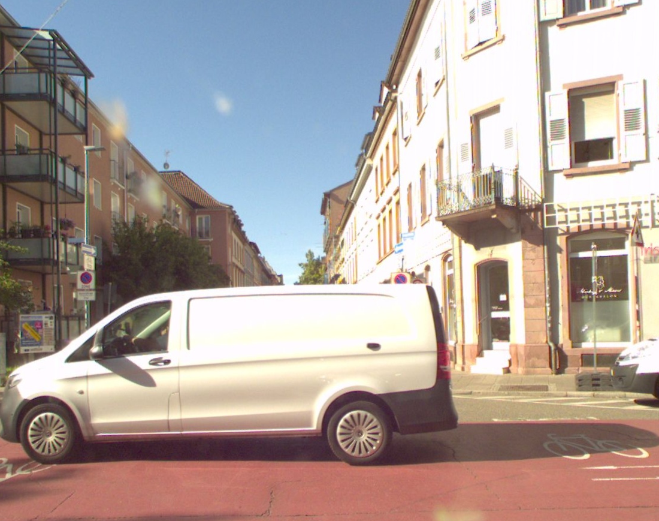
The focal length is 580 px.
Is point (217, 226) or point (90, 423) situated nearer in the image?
point (90, 423)

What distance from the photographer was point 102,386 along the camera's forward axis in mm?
6220

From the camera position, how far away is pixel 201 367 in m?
6.13

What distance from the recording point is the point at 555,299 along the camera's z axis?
14853 millimetres

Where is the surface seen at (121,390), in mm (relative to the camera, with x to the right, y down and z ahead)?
(-2283, 1403, 6193)

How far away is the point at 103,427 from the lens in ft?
20.4

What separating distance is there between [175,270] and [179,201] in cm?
2335

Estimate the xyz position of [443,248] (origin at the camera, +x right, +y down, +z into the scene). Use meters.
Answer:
(3.59, -0.34, 18.74)

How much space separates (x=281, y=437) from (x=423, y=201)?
1716cm

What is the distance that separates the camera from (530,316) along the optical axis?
1489 cm

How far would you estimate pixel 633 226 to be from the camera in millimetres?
12222

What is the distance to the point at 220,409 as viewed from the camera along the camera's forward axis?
19.8 ft

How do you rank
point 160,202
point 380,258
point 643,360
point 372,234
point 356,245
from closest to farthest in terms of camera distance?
point 643,360, point 380,258, point 372,234, point 160,202, point 356,245

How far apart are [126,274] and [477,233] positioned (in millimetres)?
18575

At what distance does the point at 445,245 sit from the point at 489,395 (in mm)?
7192

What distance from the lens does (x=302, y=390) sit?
19.6 feet

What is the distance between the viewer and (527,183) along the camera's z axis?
1524cm

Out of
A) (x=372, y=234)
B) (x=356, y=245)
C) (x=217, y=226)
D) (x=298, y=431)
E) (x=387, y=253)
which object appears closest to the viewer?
(x=298, y=431)

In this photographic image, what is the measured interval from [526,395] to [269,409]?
293 inches

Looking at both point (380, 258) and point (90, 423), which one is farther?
point (380, 258)

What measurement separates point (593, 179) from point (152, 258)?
67.3 ft

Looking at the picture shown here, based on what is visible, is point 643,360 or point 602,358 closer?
point 643,360

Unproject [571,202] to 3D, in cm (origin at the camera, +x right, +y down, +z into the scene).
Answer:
(601, -139, 1489)
